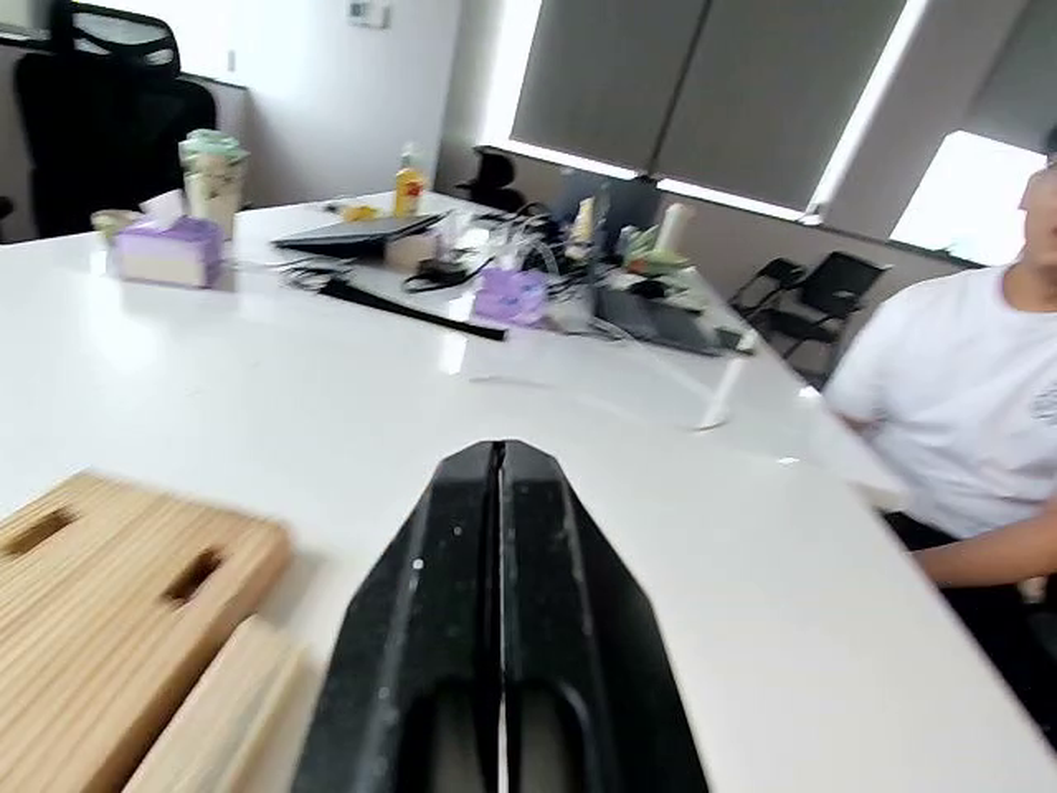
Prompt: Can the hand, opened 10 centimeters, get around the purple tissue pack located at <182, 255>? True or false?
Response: True.

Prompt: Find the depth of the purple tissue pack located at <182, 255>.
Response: Approximately 0.581 meters.

